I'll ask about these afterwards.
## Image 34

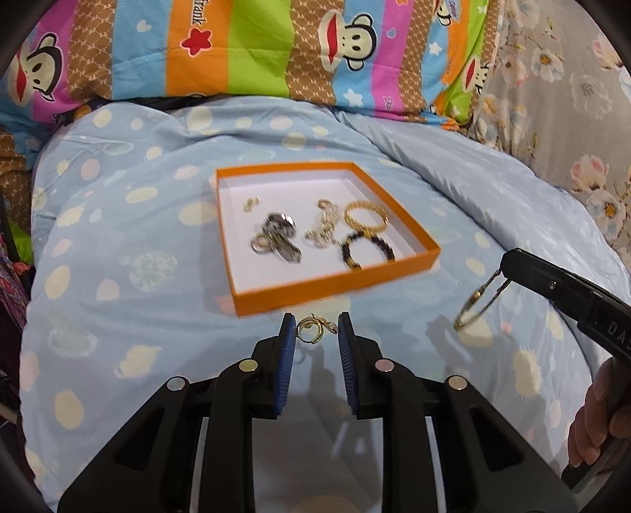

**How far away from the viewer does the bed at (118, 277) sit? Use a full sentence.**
The picture puts the bed at (118, 277) at a depth of 17.6 cm.

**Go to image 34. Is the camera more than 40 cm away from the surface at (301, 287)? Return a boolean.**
False

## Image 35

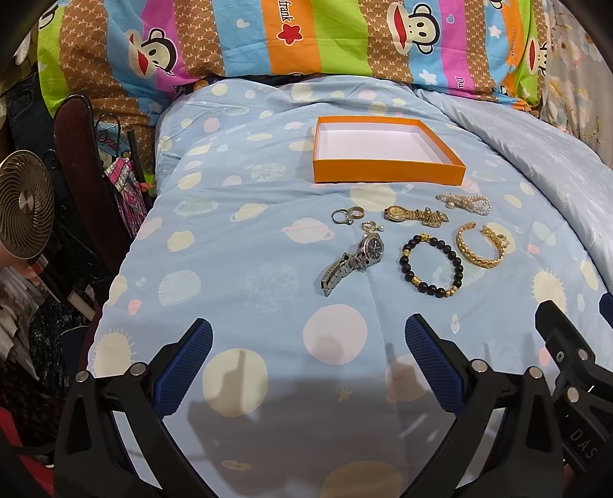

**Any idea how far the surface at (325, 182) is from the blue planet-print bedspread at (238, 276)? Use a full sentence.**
The actual distance between the surface at (325, 182) and the blue planet-print bedspread at (238, 276) is close to 16.3 cm.

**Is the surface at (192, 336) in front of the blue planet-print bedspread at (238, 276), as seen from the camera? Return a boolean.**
True

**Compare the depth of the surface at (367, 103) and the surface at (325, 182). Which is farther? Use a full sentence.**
Of the two, the surface at (367, 103) and the surface at (325, 182), the farther is the surface at (367, 103).

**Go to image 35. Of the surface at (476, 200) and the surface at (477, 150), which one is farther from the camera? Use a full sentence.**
Of the two, the surface at (477, 150) and the surface at (476, 200), the farther is the surface at (477, 150).

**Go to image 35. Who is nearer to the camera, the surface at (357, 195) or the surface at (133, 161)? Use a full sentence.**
Depth-wise, of the surface at (357, 195) and the surface at (133, 161), the nearer is the surface at (357, 195).

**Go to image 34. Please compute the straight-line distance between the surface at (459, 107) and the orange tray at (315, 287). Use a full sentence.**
The vector from the surface at (459, 107) to the orange tray at (315, 287) has a length of 109.7 cm.

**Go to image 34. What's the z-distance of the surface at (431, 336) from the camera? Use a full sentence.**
The picture puts the surface at (431, 336) at a depth of 18.9 cm.

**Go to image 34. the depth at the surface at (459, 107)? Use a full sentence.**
The surface at (459, 107) sits 78.1 cm from the camera.

